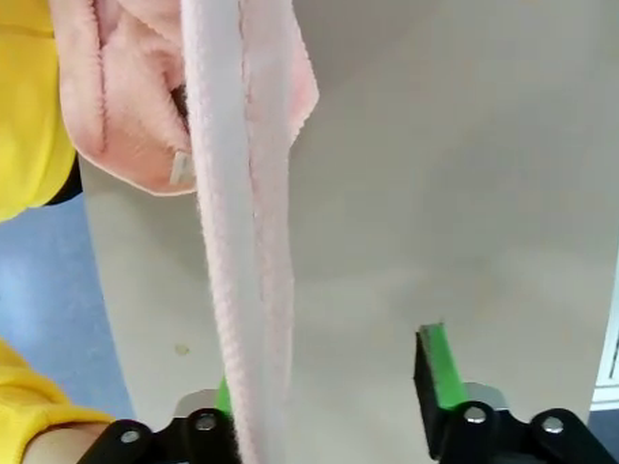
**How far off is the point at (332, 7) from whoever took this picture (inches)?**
17.1 inches.

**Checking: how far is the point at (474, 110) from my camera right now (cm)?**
43.6 centimeters.

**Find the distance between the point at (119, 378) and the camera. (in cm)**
180.9 centimeters.

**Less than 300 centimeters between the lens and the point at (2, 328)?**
Yes.

